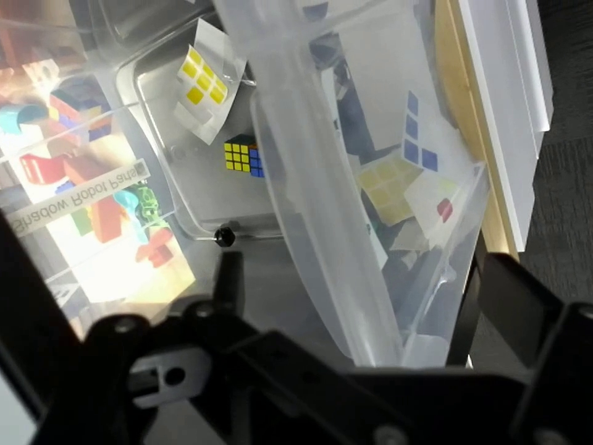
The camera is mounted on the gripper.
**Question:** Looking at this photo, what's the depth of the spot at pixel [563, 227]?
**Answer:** Around 1.294 metres.

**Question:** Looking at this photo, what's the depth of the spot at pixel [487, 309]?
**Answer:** Around 0.161 metres.

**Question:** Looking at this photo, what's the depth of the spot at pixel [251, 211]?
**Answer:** Around 0.550 metres.

